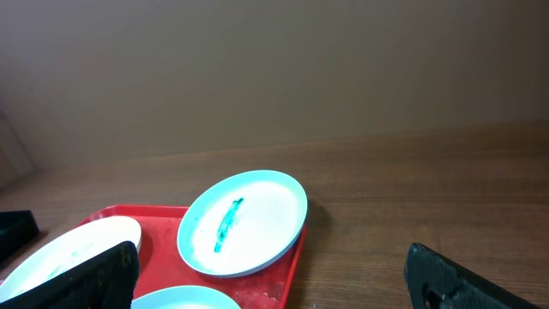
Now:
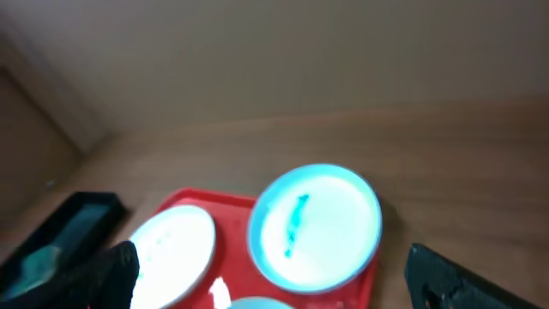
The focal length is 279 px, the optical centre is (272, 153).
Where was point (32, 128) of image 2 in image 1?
out of view
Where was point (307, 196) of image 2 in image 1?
[242, 199]
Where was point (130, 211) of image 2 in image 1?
[45, 232]
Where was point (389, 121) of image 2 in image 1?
[321, 150]
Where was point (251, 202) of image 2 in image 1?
[185, 209]
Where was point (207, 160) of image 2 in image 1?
[145, 185]
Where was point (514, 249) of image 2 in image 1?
[421, 227]
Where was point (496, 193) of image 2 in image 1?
[406, 192]
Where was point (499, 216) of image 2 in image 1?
[409, 206]
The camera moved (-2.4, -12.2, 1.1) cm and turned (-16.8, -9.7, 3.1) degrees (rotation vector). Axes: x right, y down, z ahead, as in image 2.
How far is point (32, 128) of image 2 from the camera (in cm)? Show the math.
In image 1: out of view, so can't triangulate
Depth ≈ 84.6 cm
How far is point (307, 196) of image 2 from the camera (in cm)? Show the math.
In image 1: (242, 199)
Lens distortion: small
Corrected for the turn = (242, 199) rotated by (16.8, 9.7, -3.1) degrees = (290, 117)
Disparity in y = 117 - 196 = -79 px
Pixels from centre = 117 - 153 = -36 px
Depth = (focal length · move down - pixels from centre · move ahead) / disparity = (279 · (-12.2) - (-36) · 1.1) / (-79) = (-3403.8 - (-39.6)) / (-79) = -3364.2 / (-79) = 42.6 cm
